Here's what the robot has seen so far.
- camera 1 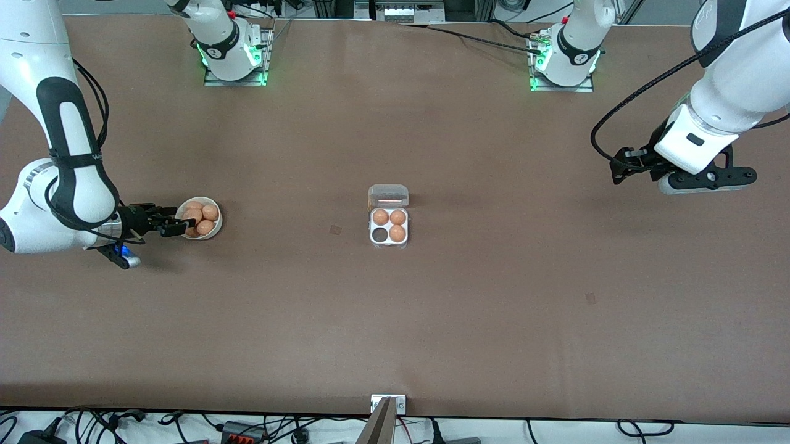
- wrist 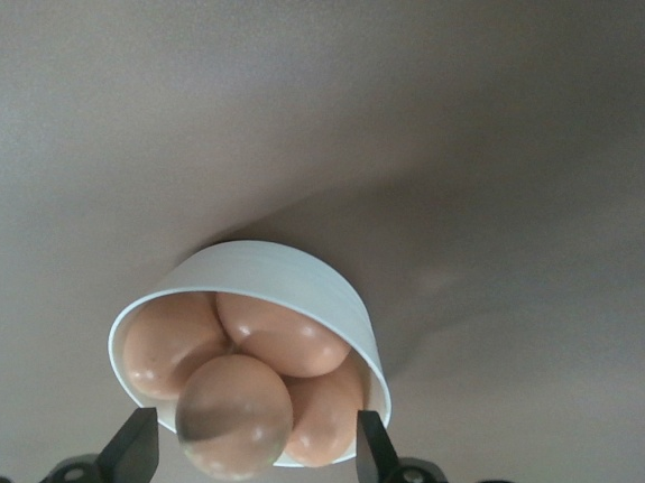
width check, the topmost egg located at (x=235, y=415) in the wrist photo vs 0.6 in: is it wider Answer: Yes.
